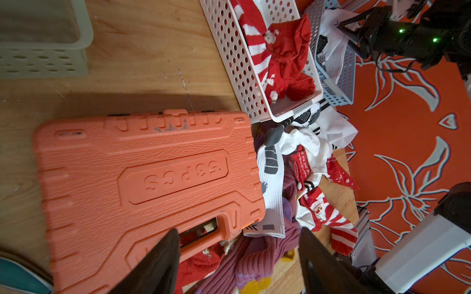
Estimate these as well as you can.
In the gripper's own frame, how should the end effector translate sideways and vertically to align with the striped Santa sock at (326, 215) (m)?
0.233m to the right, then 0.273m down
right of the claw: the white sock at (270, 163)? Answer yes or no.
Yes
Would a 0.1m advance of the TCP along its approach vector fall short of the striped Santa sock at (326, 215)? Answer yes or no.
Yes
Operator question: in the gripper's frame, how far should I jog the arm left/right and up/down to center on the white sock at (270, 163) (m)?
0.066m to the right, then 0.100m down
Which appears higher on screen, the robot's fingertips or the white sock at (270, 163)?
The white sock at (270, 163)
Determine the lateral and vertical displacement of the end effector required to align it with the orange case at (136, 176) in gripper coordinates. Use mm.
119mm to the left, then 32mm down
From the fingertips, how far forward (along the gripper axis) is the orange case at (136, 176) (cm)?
9.3cm
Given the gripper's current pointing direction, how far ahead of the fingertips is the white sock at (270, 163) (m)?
0.218m
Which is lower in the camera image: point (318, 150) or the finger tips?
The finger tips
